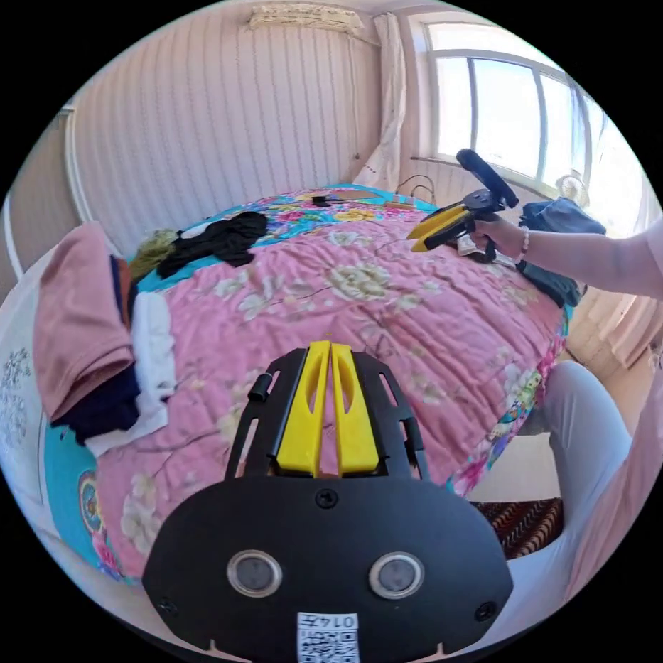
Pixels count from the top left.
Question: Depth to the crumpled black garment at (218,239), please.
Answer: 73.6 cm

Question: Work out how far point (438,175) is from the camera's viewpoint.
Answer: 125.7 cm

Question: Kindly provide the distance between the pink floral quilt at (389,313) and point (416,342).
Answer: 8.1 cm

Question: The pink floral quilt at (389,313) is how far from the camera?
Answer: 38.3 cm

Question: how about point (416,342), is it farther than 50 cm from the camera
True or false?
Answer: False

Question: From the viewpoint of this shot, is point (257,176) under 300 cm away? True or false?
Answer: True

